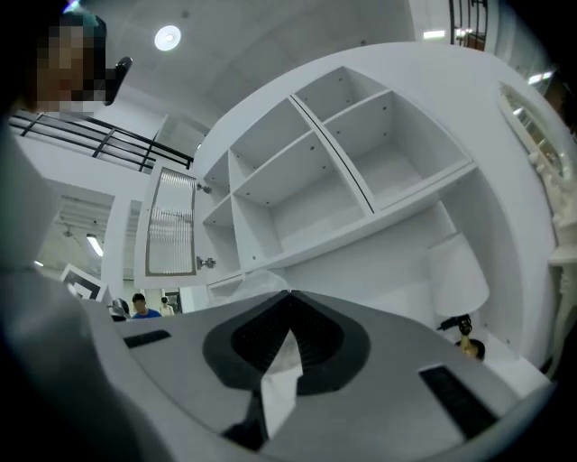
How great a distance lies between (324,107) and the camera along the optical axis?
546mm

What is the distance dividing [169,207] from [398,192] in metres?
1.01

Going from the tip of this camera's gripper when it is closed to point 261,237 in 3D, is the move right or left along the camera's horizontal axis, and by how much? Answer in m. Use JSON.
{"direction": "left", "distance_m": 0.115}

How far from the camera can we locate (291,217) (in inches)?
25.91

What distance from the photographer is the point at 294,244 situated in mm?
625

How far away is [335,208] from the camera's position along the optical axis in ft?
1.80

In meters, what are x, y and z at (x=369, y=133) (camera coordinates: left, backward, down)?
(-0.296, -0.408, -0.351)

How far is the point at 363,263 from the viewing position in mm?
470

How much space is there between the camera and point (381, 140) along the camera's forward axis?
17.59 inches

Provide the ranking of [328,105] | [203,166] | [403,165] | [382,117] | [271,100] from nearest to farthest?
[382,117] → [403,165] → [328,105] → [271,100] → [203,166]

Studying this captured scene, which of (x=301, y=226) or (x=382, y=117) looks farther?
(x=301, y=226)

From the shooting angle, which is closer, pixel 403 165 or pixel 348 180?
pixel 348 180

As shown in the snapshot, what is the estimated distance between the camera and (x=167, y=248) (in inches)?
18.17

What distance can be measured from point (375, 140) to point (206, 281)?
3.142ft

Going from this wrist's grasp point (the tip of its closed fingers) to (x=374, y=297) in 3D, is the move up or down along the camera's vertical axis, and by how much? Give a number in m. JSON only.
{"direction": "down", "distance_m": 0.209}

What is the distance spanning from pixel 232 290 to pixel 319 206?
59.5 cm

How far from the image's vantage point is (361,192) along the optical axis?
28.3 centimetres

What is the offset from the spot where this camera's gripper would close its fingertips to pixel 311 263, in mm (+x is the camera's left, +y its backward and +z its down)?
(-101, -473, 106)

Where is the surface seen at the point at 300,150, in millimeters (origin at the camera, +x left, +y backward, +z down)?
(-37, -435, -265)

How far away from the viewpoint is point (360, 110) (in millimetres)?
320

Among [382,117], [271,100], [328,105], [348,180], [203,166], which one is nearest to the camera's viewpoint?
[348,180]

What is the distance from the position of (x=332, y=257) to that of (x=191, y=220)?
70.4 cm

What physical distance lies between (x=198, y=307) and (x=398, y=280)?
1.66 m

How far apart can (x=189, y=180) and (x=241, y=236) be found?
55.7cm

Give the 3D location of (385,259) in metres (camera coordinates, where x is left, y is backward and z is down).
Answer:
(-0.349, -0.431, 0.120)

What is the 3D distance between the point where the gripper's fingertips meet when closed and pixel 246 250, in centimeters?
40.1

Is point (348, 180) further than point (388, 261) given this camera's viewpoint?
No
